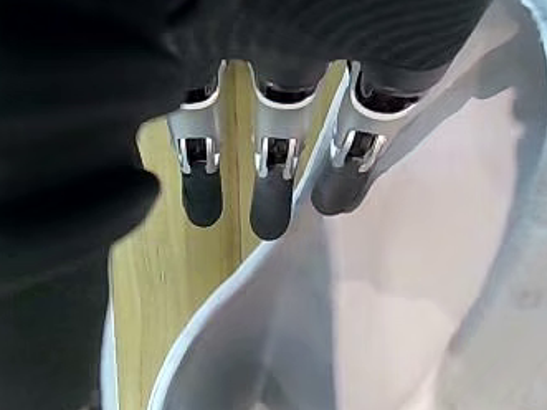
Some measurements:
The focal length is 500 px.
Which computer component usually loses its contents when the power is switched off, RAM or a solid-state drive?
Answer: RAM
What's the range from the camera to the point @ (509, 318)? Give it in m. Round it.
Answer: I'd estimate 0.12 m.
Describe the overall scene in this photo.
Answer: Black and silver robotic fingers reach down from the top of the view, with a dark shape filling the left side. Below them is a yellowish wood-like surface, and to the right is a large, pale, smooth object with a curved white edge and a greyish-pink interior.
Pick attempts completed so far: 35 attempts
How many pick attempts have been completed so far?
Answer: 35 attempts
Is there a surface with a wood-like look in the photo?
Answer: Yes, a yellowish wood-like surface is visible.
